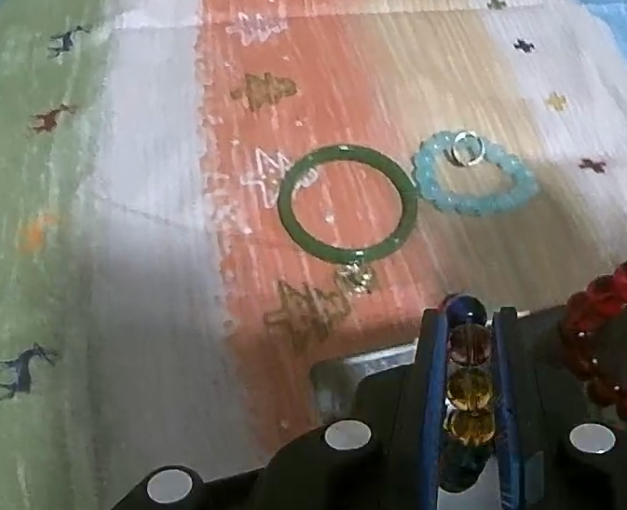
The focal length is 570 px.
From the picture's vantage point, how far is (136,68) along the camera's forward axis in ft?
1.18

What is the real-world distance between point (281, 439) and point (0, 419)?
0.440 ft

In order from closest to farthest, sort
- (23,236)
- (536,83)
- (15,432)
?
(15,432), (23,236), (536,83)

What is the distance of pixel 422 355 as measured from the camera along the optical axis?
0.340 ft

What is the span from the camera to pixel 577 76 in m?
0.36

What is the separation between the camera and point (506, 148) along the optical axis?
329 mm

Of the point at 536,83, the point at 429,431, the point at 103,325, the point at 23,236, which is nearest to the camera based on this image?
the point at 429,431

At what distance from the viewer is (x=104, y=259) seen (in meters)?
0.28

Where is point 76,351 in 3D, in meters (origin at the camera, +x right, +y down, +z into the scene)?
(-0.114, 0.047, 0.253)

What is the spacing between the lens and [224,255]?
0.29 m

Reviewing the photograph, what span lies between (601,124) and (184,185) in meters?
0.27

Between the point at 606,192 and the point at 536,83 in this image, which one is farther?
the point at 536,83

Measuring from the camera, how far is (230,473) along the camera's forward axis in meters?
0.23

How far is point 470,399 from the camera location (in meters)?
0.11

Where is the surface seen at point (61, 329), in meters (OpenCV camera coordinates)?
(-0.124, 0.038, 0.259)

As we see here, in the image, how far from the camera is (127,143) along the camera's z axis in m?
0.32

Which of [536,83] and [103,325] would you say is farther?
[536,83]

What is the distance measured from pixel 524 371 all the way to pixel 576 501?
2.9 centimetres

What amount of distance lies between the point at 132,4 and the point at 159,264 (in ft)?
0.76

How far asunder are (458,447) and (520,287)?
0.17 m

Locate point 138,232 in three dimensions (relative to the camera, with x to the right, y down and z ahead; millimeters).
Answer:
(-93, -10, 291)

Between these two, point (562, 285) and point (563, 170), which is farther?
point (563, 170)

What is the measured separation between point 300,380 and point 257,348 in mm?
25
